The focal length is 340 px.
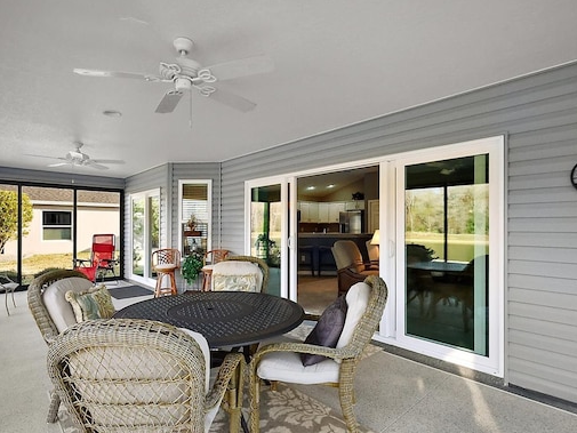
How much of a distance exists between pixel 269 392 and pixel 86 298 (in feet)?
5.19

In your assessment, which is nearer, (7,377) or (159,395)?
(159,395)

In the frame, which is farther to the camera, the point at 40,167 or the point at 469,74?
the point at 40,167

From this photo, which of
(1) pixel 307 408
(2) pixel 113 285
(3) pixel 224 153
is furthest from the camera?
(2) pixel 113 285

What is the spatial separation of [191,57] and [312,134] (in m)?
2.46

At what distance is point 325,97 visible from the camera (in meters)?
3.37

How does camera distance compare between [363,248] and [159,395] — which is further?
[363,248]

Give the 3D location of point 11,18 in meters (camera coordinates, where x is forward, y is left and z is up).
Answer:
(1.97, 1.69, 1.20)

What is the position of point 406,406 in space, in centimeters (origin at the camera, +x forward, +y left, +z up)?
(257, -87, -142)

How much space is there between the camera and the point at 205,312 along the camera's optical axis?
7.94 ft

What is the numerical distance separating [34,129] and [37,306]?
3.11 m

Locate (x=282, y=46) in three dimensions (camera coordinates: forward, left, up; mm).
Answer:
(2387, 46, 1199)

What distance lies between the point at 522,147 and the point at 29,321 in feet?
20.5

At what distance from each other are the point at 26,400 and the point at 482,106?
456 cm

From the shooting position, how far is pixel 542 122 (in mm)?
2867

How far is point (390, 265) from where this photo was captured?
3857 mm

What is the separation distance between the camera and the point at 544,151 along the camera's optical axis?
112 inches

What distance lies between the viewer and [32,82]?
2.84 metres

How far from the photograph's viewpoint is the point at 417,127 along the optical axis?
3.64 m

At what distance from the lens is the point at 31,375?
294 centimetres

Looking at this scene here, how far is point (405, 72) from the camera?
112 inches

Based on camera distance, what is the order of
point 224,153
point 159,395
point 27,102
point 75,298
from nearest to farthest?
point 159,395 → point 75,298 → point 27,102 → point 224,153

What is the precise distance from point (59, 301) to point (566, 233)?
3.76 meters
